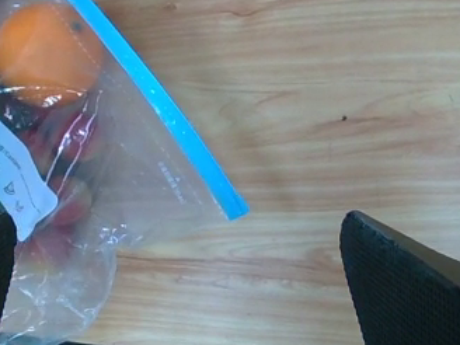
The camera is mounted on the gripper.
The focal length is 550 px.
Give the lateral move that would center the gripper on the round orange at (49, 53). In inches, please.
Roughly 3.5 in left for the round orange at (49, 53).
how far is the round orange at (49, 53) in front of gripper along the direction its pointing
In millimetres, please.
Around 205 mm to go.
